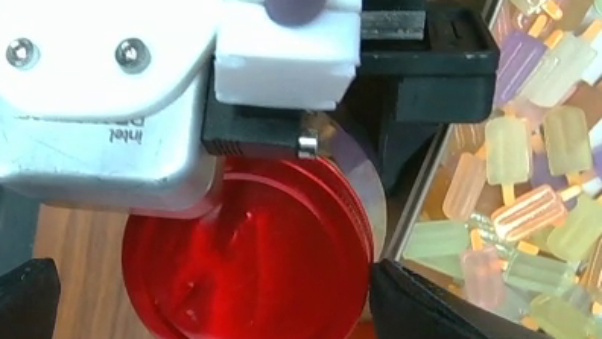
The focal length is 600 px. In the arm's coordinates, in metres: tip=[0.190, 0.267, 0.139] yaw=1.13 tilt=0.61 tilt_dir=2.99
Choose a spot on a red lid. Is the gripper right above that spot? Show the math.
Red lid: pixel (250, 289)
Going straight down, the gripper lands at: (210, 271)
Gap right in the picture ≈ 0.011 m
Gap up in the picture ≈ -0.004 m
Picture right, in the arm's axes = (cos(yaw), sin(yaw)) = (cos(1.13), sin(1.13)) = (0.427, 0.904)
Picture up, in the arm's axes = (-sin(yaw), cos(yaw)) = (-0.904, 0.427)
Move = gap right × picture right + gap up × picture up = 0.011 × (0.427, 0.904) + (-0.004) × (-0.904, 0.427) = (0.008, 0.008) m
New position = tip + move = (0.190, 0.267) + (0.008, 0.008) = (0.198, 0.275) m
Length of the move = √(0.008² + 0.008²) = 0.011 m
Lined up (within 0.02 m)? 0.011 < 0.02, so yes
